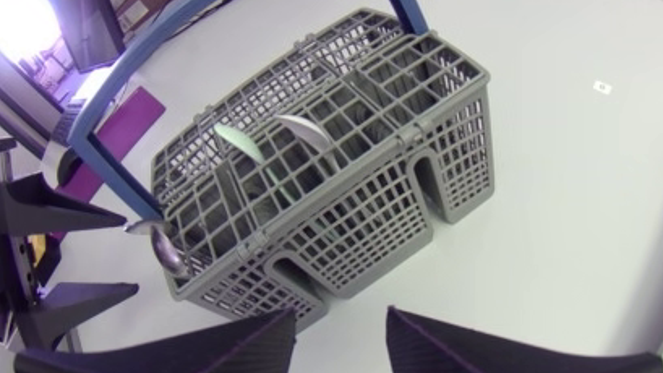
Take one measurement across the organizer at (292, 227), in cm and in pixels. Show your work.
Physical span ~ 17.8 cm
Opposite edges: (253, 78), (391, 269)
Span in the image = sqrt((391 - 253)**2 + (269 - 78)**2) = 236 px
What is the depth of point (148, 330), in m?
0.349
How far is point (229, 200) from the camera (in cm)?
21.0
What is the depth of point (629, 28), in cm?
29.9
